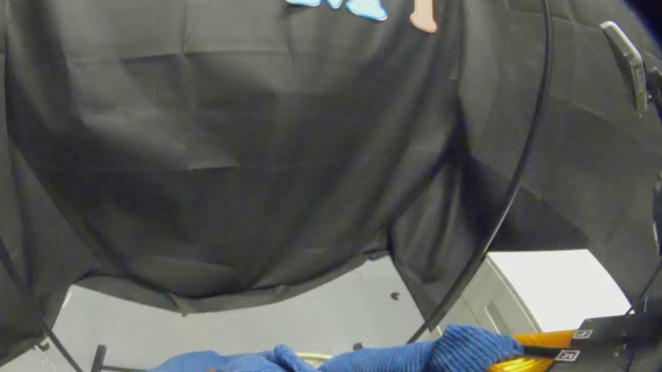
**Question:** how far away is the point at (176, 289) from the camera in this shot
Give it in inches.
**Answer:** 36.4

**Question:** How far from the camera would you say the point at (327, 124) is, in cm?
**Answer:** 91.6

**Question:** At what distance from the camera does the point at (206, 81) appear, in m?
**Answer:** 0.746

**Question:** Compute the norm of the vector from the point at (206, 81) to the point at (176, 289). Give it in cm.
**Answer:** 77.2

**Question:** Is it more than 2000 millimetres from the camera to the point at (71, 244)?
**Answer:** no

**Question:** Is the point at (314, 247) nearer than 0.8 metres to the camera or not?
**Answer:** no

